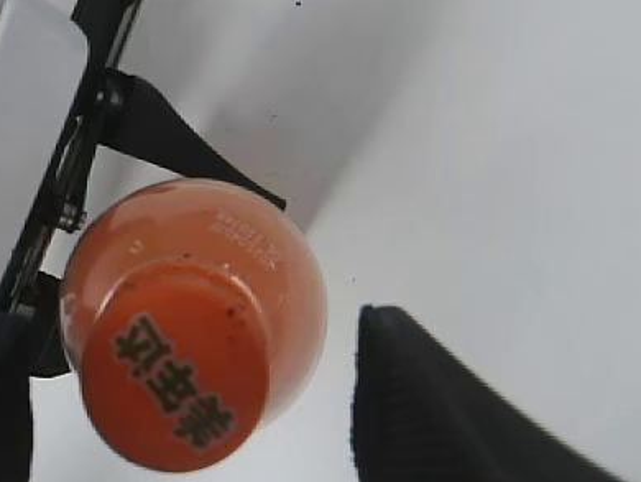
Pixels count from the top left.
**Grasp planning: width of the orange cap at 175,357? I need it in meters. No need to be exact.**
About 0.03 m, judging by the image.

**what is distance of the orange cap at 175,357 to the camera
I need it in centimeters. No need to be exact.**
About 12 cm.

